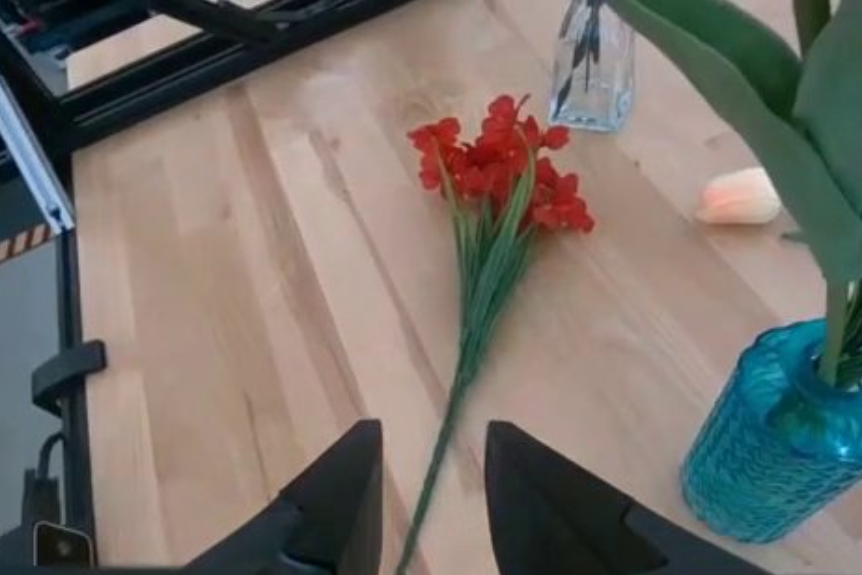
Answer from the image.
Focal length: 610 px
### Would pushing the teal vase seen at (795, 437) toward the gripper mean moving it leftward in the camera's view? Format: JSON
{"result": "yes"}

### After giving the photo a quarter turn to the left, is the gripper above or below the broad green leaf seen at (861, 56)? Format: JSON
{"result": "below"}

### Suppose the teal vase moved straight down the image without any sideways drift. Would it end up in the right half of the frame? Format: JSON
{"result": "yes"}

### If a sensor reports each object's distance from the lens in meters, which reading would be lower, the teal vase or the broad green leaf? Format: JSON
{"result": "the broad green leaf"}

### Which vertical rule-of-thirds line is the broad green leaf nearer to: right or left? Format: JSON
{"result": "right"}

